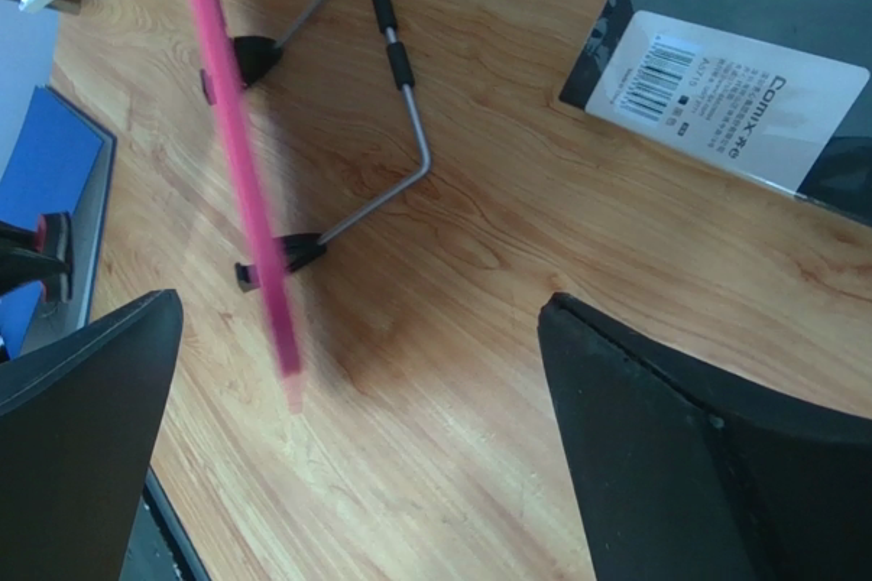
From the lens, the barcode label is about 20.8 centimetres away.
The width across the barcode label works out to 4.3 centimetres.
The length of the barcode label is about 7.9 centimetres.
